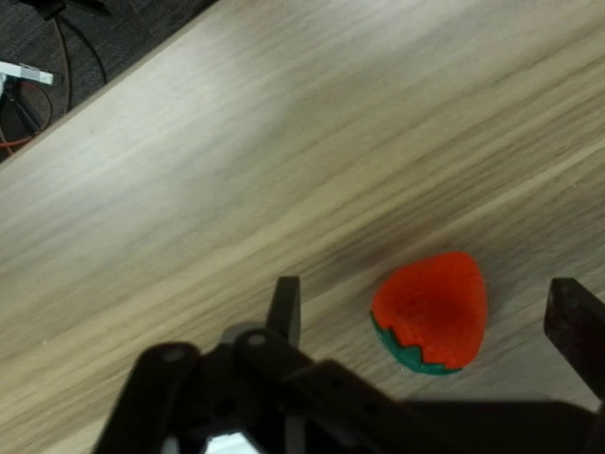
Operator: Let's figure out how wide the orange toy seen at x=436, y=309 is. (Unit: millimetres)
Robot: 45 millimetres
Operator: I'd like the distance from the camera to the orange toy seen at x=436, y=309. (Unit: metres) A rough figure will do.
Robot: 0.17 metres
